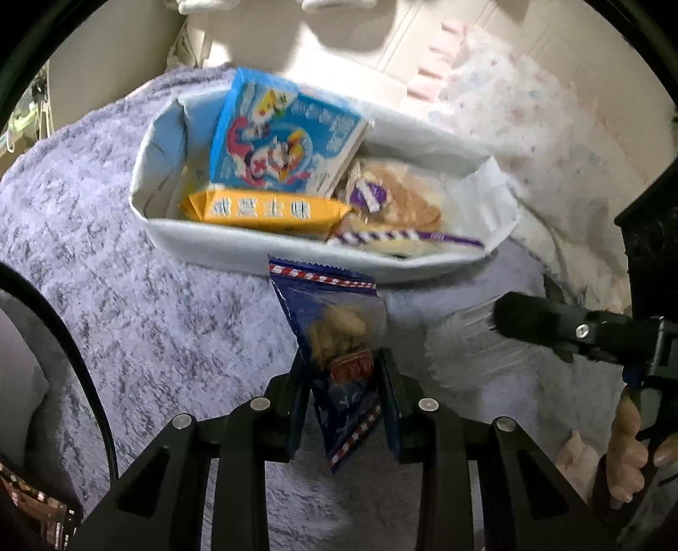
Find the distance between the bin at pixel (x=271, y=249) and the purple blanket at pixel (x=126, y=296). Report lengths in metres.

0.134

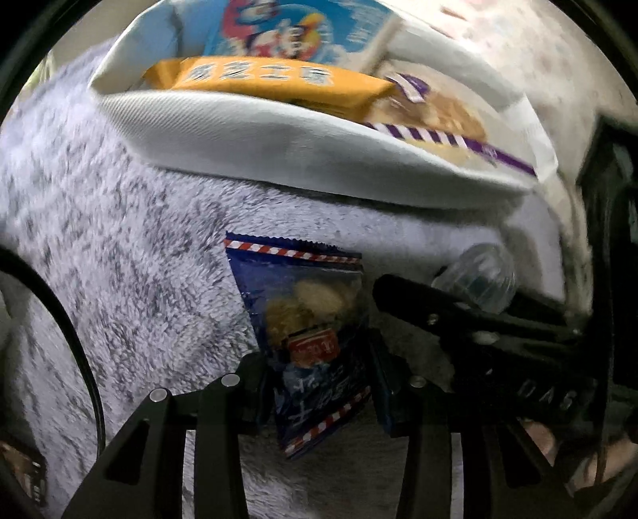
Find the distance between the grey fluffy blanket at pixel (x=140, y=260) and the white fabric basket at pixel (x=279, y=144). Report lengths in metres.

0.097

